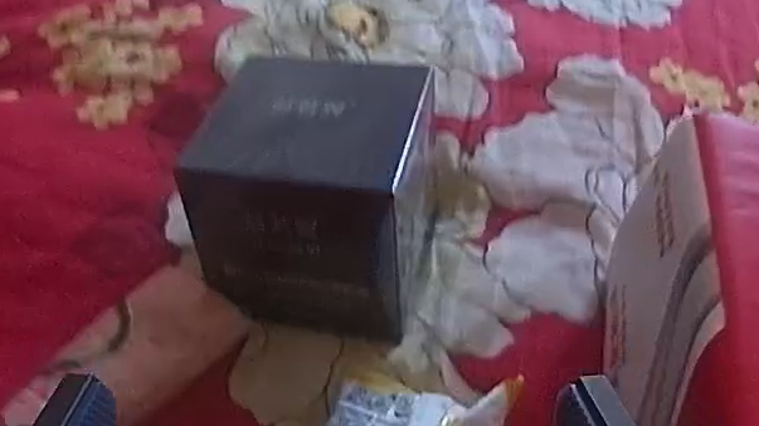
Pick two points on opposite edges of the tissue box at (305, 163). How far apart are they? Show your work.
Actual span ~ 9.6 cm
Opposite edges: (296, 324), (311, 61)
Span in pixels = sqrt((311 - 296)**2 + (324 - 61)**2) = 263 px
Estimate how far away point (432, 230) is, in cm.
30.6
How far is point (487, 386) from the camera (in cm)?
25.2
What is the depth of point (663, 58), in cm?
36.7
